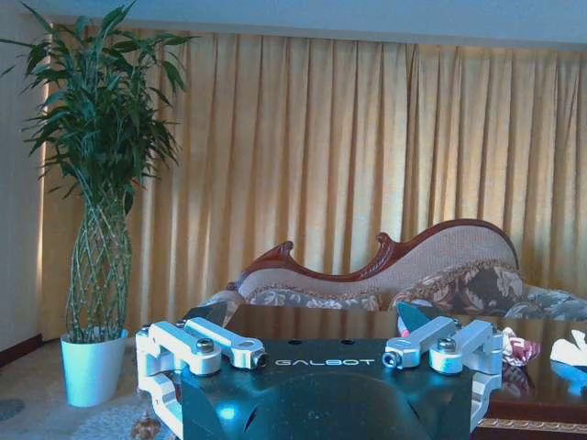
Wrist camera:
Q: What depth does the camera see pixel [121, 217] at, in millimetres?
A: 2037 mm
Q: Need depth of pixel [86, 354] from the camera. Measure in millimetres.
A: 1838 mm
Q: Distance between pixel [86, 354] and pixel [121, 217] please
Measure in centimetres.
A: 73.9 cm
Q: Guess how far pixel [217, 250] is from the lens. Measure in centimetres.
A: 266.3 cm
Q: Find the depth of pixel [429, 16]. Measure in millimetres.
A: 2183 mm
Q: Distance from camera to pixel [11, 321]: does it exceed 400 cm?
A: no
